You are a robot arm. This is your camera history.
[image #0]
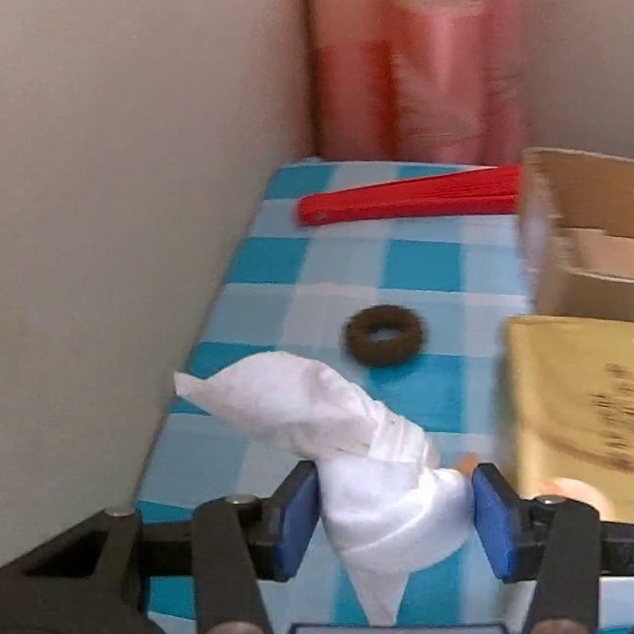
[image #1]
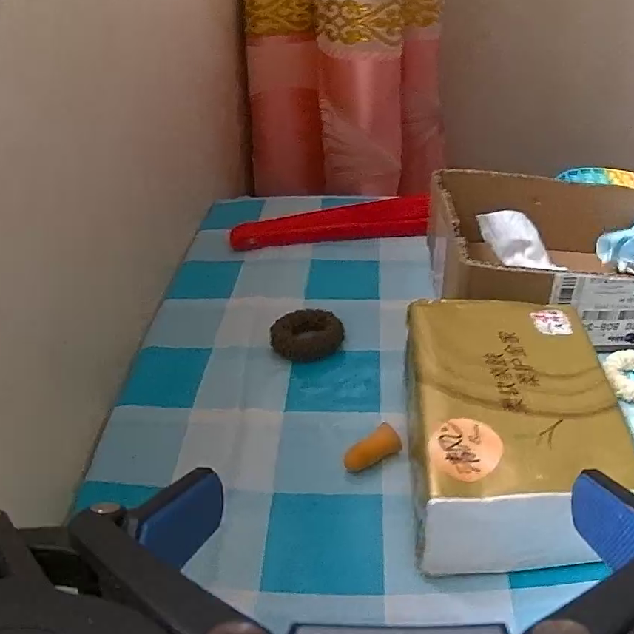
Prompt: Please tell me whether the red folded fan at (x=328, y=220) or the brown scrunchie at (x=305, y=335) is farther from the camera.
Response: The red folded fan.

